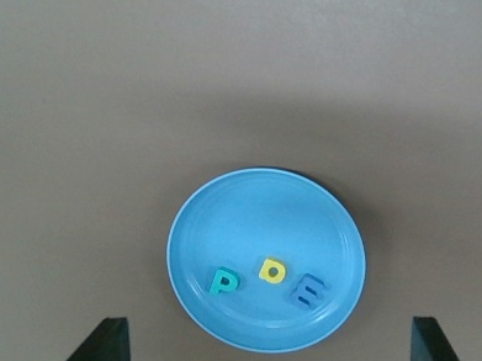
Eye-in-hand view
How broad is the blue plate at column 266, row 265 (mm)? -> 196 millimeters
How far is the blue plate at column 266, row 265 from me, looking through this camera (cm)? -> 48.4 centimeters
